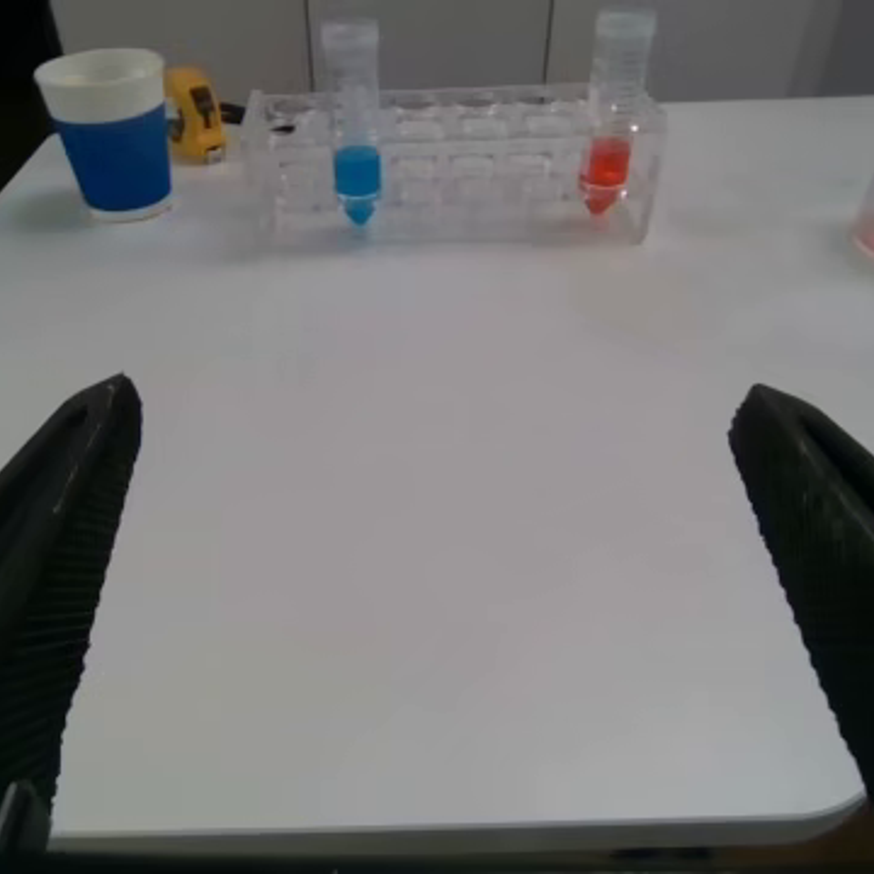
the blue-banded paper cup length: 10.5 centimetres.
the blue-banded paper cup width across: 6.3 centimetres.
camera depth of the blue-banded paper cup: 46.1 centimetres.
